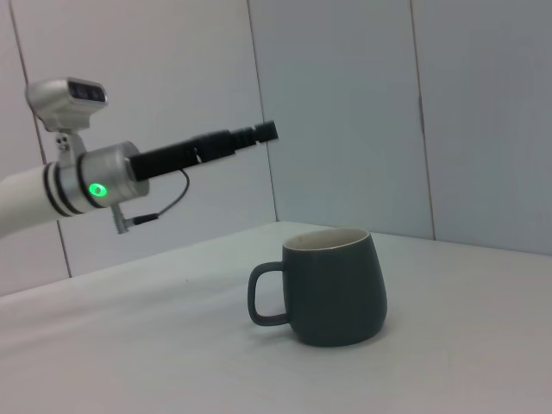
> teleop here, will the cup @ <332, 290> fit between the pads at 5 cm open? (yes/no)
no
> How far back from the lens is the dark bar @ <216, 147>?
The scene depth at the dark bar @ <216, 147> is 52.7 cm.
